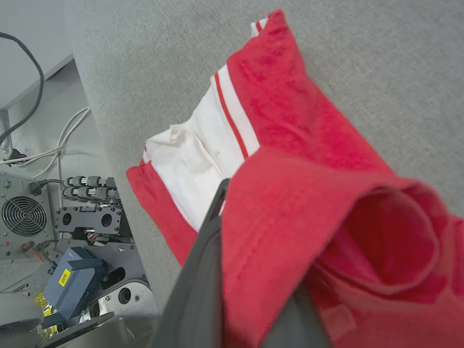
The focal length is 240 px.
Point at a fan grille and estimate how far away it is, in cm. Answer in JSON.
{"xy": [23, 214], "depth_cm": 59.9}
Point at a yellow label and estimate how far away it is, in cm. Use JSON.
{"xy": [64, 277], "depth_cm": 42.3}
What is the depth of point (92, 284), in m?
0.437
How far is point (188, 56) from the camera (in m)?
0.219
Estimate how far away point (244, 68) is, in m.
0.157
